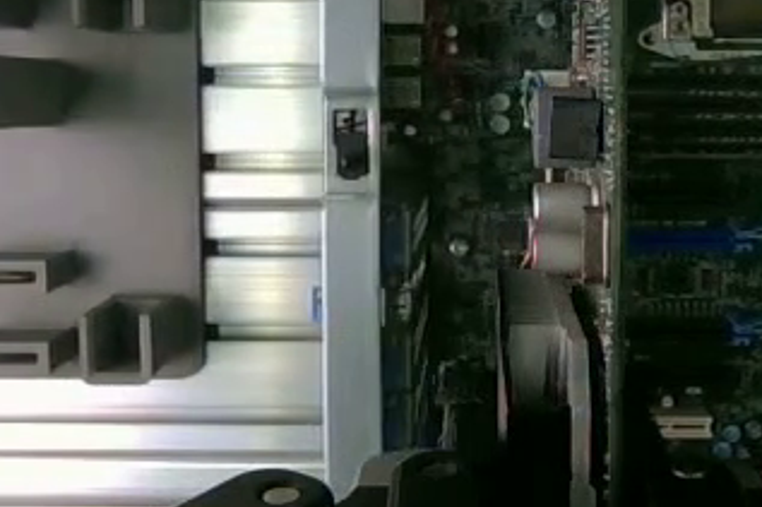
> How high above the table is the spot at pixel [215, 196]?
0.0 cm
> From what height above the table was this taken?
43.7 cm
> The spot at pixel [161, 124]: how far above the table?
0.0 cm
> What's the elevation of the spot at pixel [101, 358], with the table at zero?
3.9 cm
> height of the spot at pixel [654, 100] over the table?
1.7 cm
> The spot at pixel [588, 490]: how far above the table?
31.9 cm
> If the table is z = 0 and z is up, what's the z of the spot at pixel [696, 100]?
1.8 cm
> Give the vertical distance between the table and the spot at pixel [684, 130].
1.8 cm
